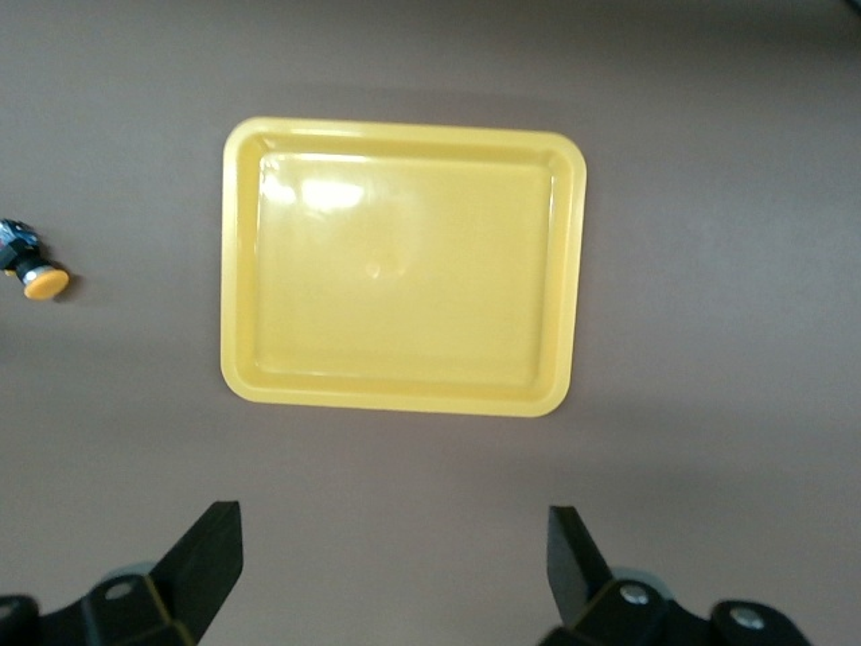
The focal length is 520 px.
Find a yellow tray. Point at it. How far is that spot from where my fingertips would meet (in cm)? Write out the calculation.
Where the fingertips would meet: at (399, 514), depth ~ 16.4 cm
Yellow tray: at (401, 259), depth ~ 51.4 cm
Ahead = object depth - fingertip depth = 51.4 - 16.4 = 35.0 cm
Right of the fingertips ~ -2.1 cm
Down from the fingertips ~ -12.5 cm
Distance = sqrt(ahead**2 + right**2 + down**2) = sqrt(35.0**2 + (-2.1)**2 + (-12.5)**2) = 37.2 cm
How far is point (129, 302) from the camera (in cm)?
52.0
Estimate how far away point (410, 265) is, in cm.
51.4
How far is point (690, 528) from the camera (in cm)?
53.6
